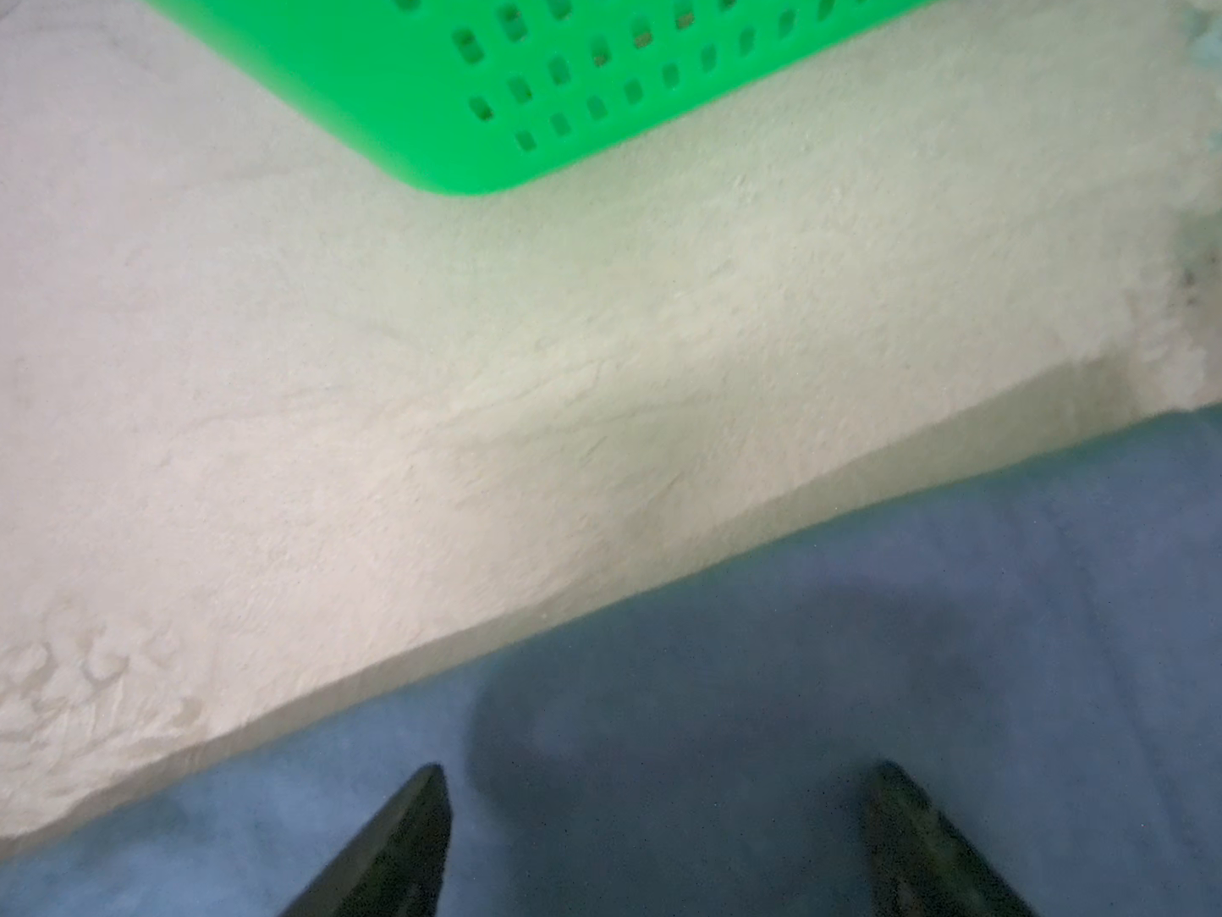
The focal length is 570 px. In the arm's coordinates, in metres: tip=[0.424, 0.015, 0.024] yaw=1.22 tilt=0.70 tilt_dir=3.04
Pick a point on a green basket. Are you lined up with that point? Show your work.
Green basket: pixel (472, 85)
Where the gripper would land if lowered vertically: (658, 805)
Error right in the image ~ -0.023 m
Error up in the image ~ 0.109 m
Image right, in the arm's axes = (cos(yaw), sin(yaw)) = (cos(1.22), sin(1.22)) = (0.344, 0.939)
Image up, in the arm's axes = (-sin(yaw), cos(yaw)) = (-0.939, 0.344)
Move = error right * image right + error up * image up = -0.023 * (0.344, 0.939) + 0.109 * (-0.939, 0.344) = (-0.110, 0.016) m
New position = tip + move = (0.424, 0.015) + (-0.110, 0.016) = (0.314, 0.031) m
Length of the move = sqrt((-0.110)**2 + 0.016**2) = 0.111 m
Lined up (within 0.02 m)? 0.111 >= 0.02, so no
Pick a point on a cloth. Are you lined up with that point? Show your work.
Cloth: pixel (1031, 632)
Where the gripper would land if lowered vertically: (658, 805)
Error right in the image ~ 0.063 m
Error up in the image ~ 0.028 m
Image right, in the arm's axes = (cos(yaw), sin(yaw)) = (cos(1.22), sin(1.22)) = (0.344, 0.939)
Image up, in the arm's axes = (-sin(yaw), cos(yaw)) = (-0.939, 0.344)
Move = error right * image right + error up * image up = 0.063 * (0.344, 0.939) + 0.028 * (-0.939, 0.344) = (-0.005, 0.069) m
New position = tip + move = (0.424, 0.015) + (-0.005, 0.069) = (0.419, 0.084) m
Length of the move = sqrt((-0.005)**2 + 0.069**2) = 0.069 m
Lined up (within 0.02 m)? 0.069 >= 0.02, so no
